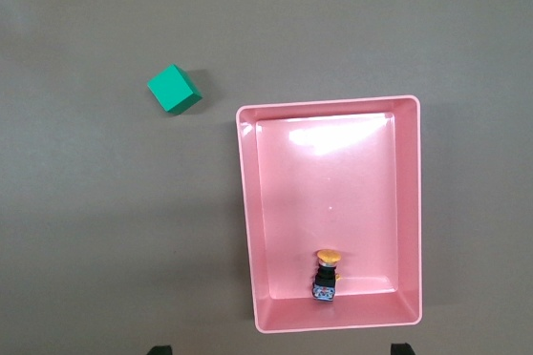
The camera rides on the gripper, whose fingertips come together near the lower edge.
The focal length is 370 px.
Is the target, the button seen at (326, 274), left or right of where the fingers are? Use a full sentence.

The lateral correction needed for the button seen at (326, 274) is to the right.

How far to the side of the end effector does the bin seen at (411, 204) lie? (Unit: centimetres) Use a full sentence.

The arm's lateral step to align the jaws with the bin seen at (411, 204) is 16.6 centimetres right.

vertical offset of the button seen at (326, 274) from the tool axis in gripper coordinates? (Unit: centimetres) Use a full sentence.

The up/down move of the end effector in its own frame that lines it up with the button seen at (326, 274) is 8.6 centimetres down.

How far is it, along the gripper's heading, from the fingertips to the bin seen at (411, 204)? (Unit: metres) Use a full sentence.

The forward distance from the fingertips along the gripper's axis to the bin seen at (411, 204) is 0.377 metres.

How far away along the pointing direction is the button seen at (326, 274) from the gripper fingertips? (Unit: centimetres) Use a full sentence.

The fingertips would draw level with the button seen at (326, 274) after a forward move of 42.7 centimetres.

